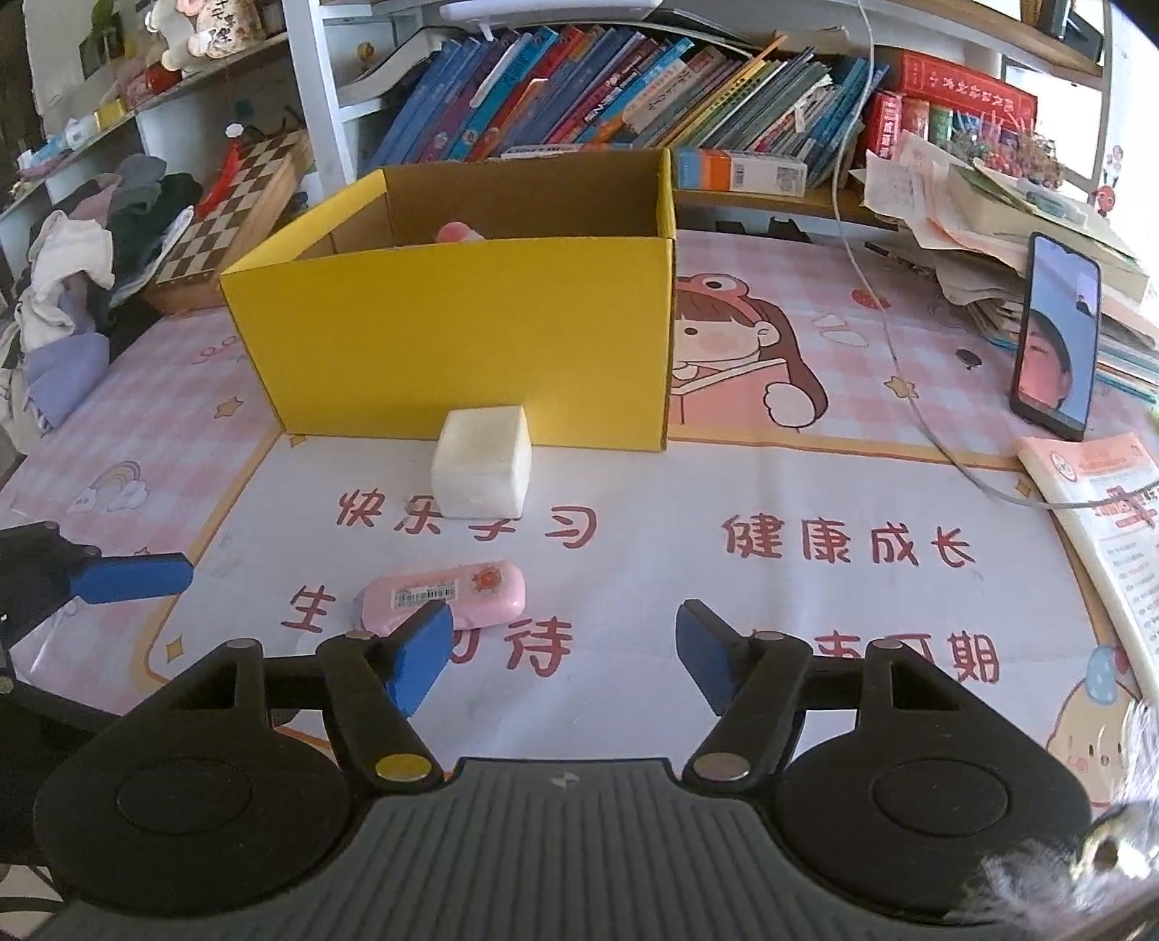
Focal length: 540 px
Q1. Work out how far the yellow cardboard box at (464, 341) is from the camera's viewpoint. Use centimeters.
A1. Approx. 24.7 centimeters.

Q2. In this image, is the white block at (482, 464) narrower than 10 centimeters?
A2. Yes.

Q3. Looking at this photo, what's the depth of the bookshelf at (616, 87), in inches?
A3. Approx. 19.1 inches.

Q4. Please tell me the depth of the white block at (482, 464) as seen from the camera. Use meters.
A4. Approx. 0.244 meters.

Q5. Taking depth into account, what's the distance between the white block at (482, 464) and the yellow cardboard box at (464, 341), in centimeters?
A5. Approx. 5.9 centimeters.

